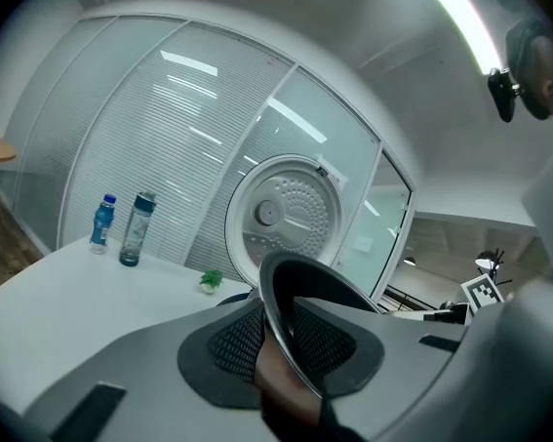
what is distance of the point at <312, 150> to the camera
I'd say 103.4 centimetres.
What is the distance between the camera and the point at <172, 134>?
Somewhere near 72.4 centimetres.
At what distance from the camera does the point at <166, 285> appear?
Roughly 40.0 centimetres.
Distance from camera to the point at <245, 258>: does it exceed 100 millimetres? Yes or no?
Yes.
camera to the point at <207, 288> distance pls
47.2 centimetres from the camera.
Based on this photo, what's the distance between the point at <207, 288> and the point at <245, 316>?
The distance is about 49.0 centimetres.
